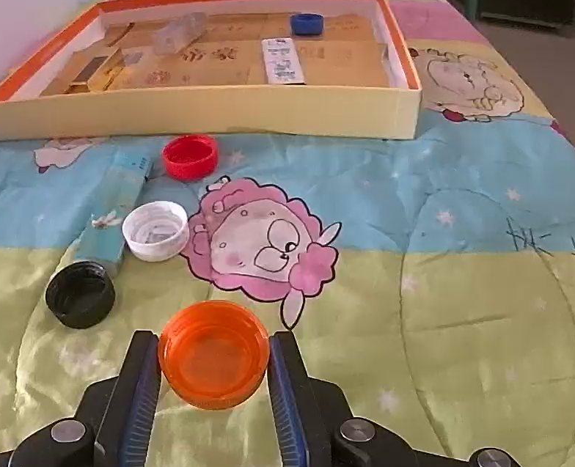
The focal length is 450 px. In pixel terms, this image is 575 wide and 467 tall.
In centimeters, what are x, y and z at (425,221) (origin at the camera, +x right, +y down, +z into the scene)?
(6.8, -0.6, 21.5)

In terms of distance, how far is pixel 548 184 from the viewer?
0.233 meters

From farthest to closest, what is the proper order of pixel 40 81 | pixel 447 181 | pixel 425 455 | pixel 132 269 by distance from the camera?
1. pixel 40 81
2. pixel 447 181
3. pixel 132 269
4. pixel 425 455

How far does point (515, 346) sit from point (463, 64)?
0.259 m

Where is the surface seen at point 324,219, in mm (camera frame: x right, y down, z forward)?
(18, -7, 216)

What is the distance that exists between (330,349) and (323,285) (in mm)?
31

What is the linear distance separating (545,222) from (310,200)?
0.127 metres

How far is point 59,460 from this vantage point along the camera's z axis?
0.065 metres

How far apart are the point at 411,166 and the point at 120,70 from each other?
0.246m

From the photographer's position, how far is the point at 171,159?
9.75 inches

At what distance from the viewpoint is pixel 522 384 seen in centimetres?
15.3

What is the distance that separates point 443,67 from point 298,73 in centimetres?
12.8

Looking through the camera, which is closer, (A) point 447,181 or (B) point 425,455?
(B) point 425,455

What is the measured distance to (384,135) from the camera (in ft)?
0.857

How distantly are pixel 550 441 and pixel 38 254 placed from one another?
245mm

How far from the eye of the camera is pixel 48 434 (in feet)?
0.231

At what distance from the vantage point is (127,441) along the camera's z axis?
0.075 meters

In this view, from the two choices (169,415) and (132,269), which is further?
(132,269)

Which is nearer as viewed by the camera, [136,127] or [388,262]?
[388,262]

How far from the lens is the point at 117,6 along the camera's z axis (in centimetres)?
41.9

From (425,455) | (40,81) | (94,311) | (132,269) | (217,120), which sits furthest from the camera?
(40,81)

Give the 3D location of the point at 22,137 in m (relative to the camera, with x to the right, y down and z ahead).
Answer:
(-0.187, -0.069, 0.278)

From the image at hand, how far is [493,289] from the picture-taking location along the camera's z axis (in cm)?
18.5
